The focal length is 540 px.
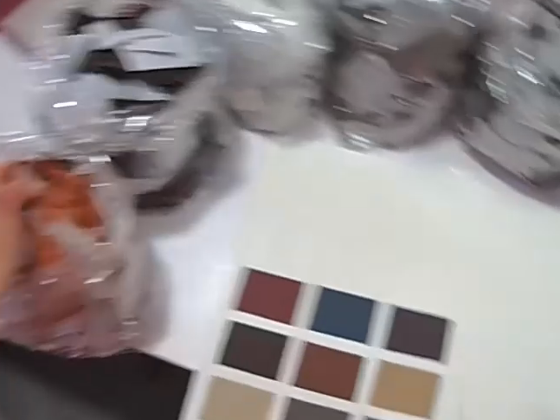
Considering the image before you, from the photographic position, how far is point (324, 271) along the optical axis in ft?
1.844

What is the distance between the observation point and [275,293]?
0.555 metres

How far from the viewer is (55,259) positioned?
0.410 meters

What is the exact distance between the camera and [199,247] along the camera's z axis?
1.893 ft

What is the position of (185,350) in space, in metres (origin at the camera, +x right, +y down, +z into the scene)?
(-0.098, 0.143, 0.530)

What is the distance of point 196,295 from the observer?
0.555 metres

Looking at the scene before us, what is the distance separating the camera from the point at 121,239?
43.6 centimetres

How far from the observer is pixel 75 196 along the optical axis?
17.75 inches

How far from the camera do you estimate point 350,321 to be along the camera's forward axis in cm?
53.7

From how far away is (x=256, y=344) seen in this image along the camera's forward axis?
0.534 m

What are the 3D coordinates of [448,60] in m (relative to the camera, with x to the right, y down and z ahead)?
(0.177, -0.161, 0.531)

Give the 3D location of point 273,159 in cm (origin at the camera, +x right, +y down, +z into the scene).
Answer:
(-0.8, -6.0, 63.1)
